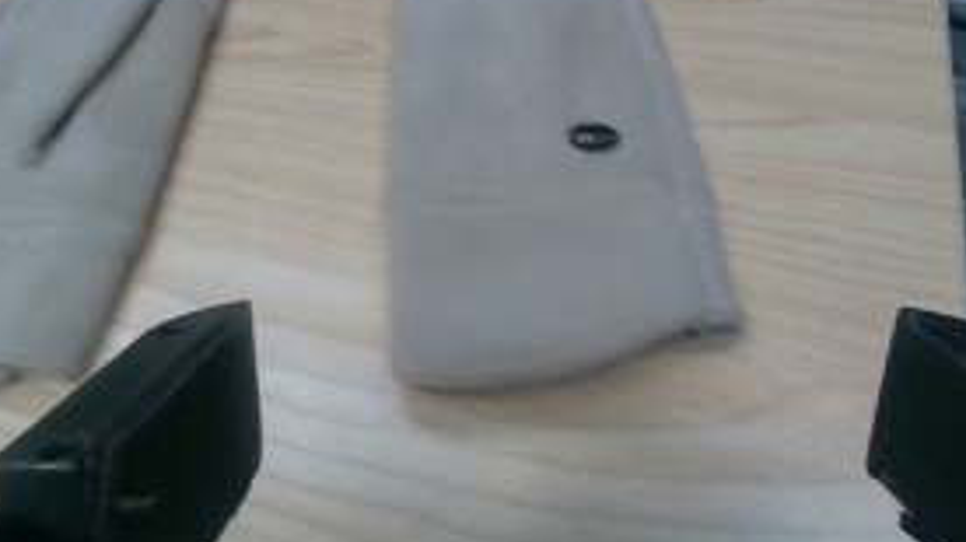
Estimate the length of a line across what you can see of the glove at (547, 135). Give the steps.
True size ≈ 8.7 cm
Opposite edges: (395, 141), (692, 131)
Size in the image = √((692 − 395)² + (141 − 131)²) = 297 px
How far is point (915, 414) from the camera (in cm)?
8.5
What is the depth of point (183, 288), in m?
0.204
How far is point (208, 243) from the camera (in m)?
0.212
